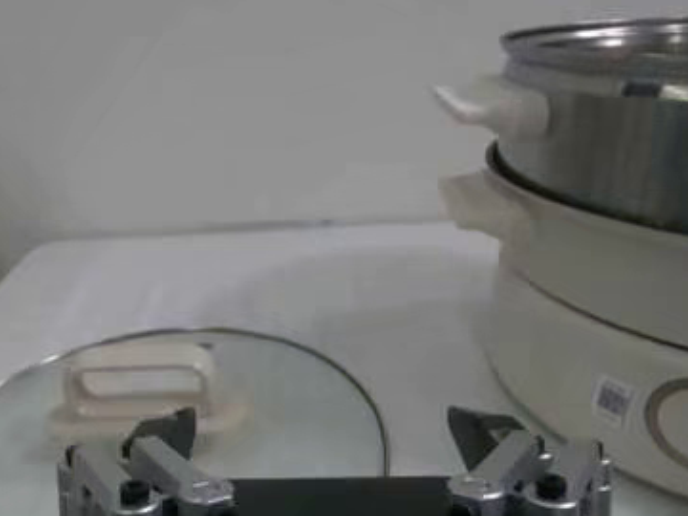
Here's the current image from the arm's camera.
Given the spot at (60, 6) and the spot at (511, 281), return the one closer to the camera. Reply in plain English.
The spot at (511, 281) is closer.
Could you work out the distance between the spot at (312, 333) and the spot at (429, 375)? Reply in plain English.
Looks like 10.6 cm.
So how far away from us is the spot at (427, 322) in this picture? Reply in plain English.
52.2 cm.
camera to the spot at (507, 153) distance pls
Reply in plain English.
Roughly 37.4 cm from the viewpoint.
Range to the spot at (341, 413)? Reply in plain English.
The depth is 40.3 cm.
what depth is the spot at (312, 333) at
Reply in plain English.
I'd say 50.7 cm.
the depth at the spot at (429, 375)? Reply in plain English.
44.8 cm from the camera.
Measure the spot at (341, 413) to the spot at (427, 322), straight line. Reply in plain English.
Looks like 14.6 cm.
